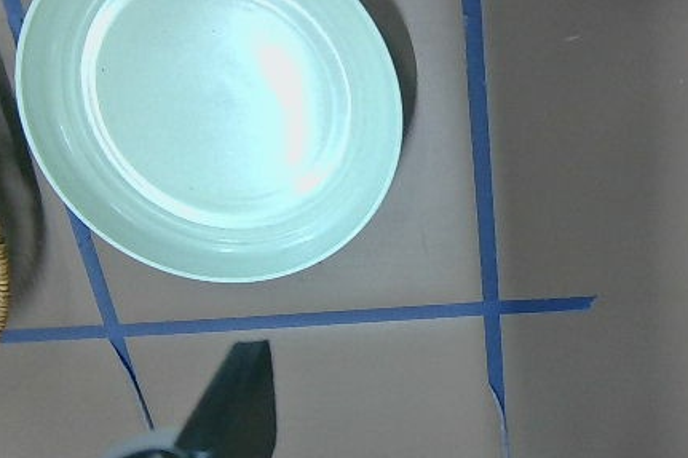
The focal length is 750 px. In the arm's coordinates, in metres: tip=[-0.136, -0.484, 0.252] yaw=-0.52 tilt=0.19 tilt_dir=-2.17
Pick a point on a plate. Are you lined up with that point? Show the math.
Plate: pixel (205, 96)
Where the gripper would land: (479, 63)
Error right in the image ≈ -0.145 m
Error up in the image ≈ -0.014 m
Image right, in the arm's axes = (cos(yaw), sin(yaw)) = (cos(-0.52), sin(-0.52)) = (0.868, -0.497)
Image up, in the arm's axes = (-sin(yaw), cos(yaw)) = (0.497, 0.868)
Move = error right · image right + error up · image up = -0.145 · (0.868, -0.497) + (-0.014) · (0.497, 0.868) = (-0.133, 0.060) m
Goal = tip + move = (-0.136, -0.484) + (-0.133, 0.060) = (-0.269, -0.424) m
Length of the move = √((-0.133)² + 0.060²) = 0.146 m
Lined up (within 0.02 m)? 0.146 ≥ 0.02, so no
